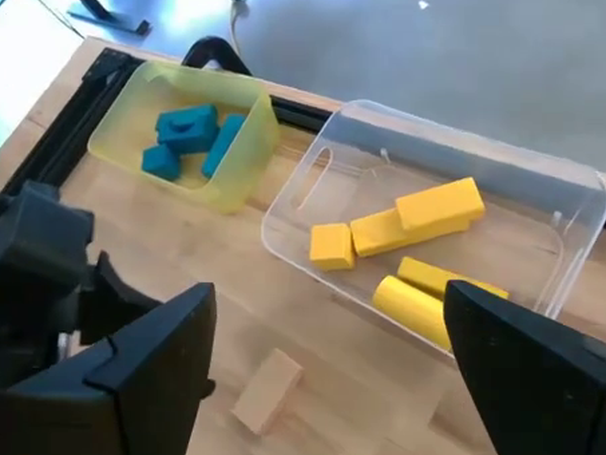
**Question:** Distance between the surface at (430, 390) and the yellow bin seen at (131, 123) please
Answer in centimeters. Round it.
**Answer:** 44

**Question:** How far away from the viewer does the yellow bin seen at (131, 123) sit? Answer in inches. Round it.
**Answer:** 21

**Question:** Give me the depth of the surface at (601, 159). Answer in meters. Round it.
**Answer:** 1.17

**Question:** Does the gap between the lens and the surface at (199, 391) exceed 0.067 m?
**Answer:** Yes.

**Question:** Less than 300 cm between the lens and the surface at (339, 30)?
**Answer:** Yes.

